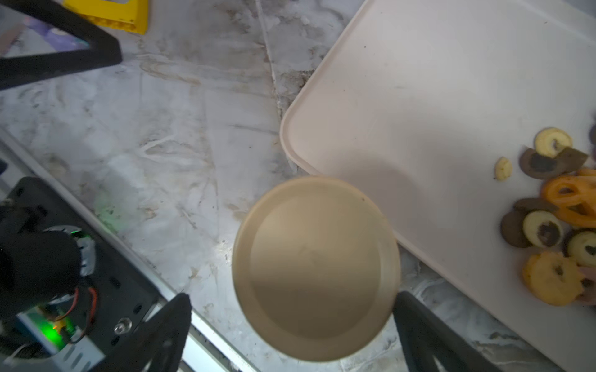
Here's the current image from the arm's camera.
Measured only along the gripper's pointing direction, how far away from the fingertips is the beige lid?
1.1cm.
Left/right offset of the beige lid with respect to the end effector?
1.0cm to the right.
